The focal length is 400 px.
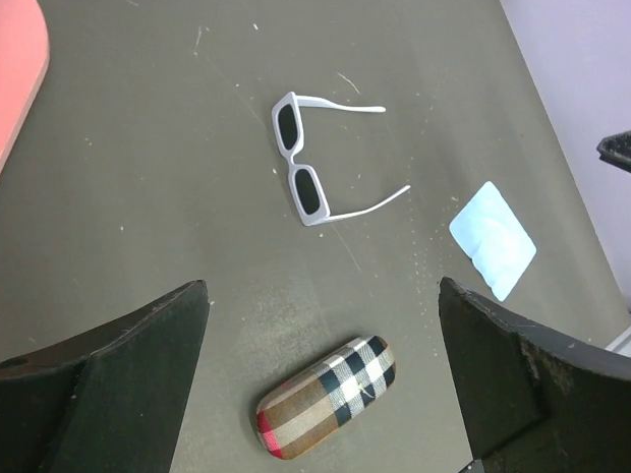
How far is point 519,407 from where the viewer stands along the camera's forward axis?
3.41 inches

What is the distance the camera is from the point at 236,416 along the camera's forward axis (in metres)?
0.368

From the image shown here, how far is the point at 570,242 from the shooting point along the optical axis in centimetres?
67.9

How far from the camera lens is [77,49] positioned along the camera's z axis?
0.381 metres

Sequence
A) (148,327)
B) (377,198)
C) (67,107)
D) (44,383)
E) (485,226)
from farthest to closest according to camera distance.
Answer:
(485,226) → (377,198) → (67,107) → (148,327) → (44,383)

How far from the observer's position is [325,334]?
42.9 centimetres

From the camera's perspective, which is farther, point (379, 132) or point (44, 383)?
point (379, 132)

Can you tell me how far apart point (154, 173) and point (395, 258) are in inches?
11.54

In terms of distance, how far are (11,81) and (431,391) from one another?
1.709 feet

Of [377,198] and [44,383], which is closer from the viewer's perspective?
[44,383]

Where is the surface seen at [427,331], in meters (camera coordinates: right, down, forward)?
(0.140, 0.118, 0.493)

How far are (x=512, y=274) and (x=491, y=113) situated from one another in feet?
0.894

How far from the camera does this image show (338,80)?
523 mm

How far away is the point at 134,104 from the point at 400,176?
329 millimetres

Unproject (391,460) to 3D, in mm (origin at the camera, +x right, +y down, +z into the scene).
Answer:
(83, 244, 428)

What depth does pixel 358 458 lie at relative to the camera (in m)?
0.412

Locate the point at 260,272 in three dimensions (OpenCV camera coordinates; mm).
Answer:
(-57, 37, 412)

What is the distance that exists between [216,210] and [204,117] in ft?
0.338

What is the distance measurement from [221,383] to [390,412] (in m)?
0.196

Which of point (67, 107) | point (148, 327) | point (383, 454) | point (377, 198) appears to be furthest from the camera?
point (377, 198)

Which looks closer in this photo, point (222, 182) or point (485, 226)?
point (222, 182)

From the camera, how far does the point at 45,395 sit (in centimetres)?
6.4

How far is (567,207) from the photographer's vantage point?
0.701 m
